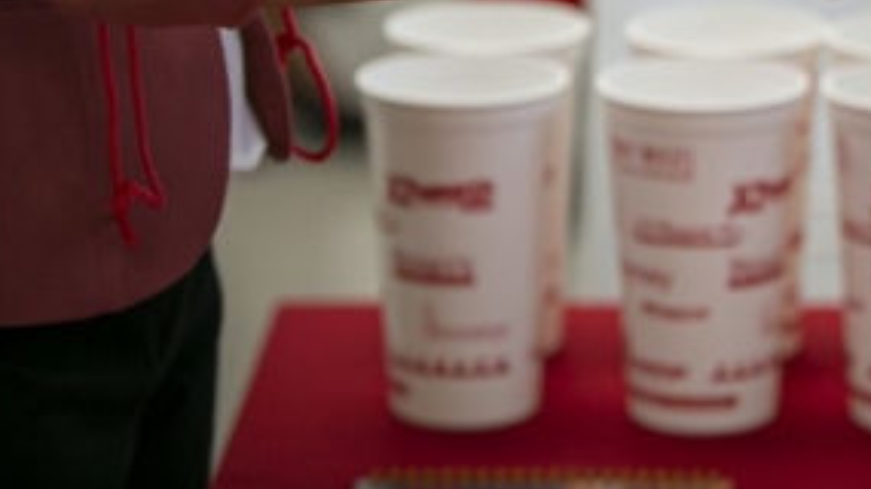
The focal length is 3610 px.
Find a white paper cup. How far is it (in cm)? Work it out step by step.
Location: (459, 230)
Edge pixels: (459, 59), (463, 426)
Apparent size = sqrt((463 - 459)**2 + (426 - 59)**2) = 367 px
Real size ~ 15.9 cm
Depth = focal length * real size / apparent size = 3610 * 15.9 / 367 = 156.4 cm
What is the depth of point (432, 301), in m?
1.565
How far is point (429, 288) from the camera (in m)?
1.565
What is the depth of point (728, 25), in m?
1.750
